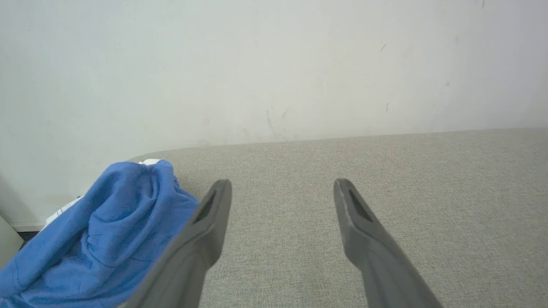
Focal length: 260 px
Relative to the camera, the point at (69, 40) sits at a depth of 50.0 cm.
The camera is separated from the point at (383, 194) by 30.5 cm.
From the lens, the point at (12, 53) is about 51.3 cm away.
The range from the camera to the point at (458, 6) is 44.9 cm.
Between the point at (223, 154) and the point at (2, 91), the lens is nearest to the point at (223, 154).
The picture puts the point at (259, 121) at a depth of 59.6 cm.
